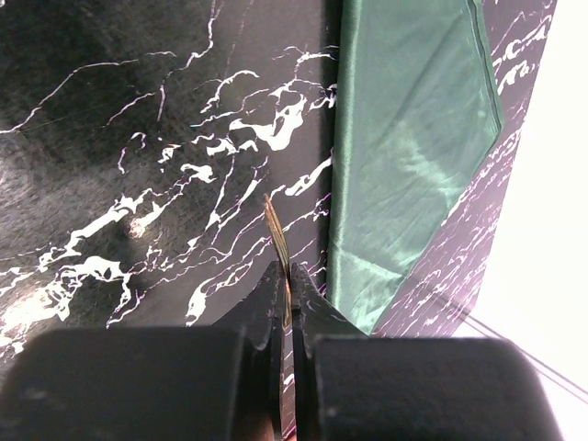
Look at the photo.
Input: Which one is more in the foreground, the point at (88, 63) or the point at (142, 305)?
Output: The point at (88, 63)
Input: How far from the point at (382, 149) is the point at (522, 159)?
Output: 414 millimetres
Input: What's the 3D distance the point at (142, 305) to the point at (215, 161)?
Output: 104 millimetres
Input: Verify: the point at (559, 161) has smaller depth from the camera than the point at (35, 322). Write 1 for yes and 0 for no.
Output: 0
Input: The point at (382, 149) — depth?
Output: 320 millimetres
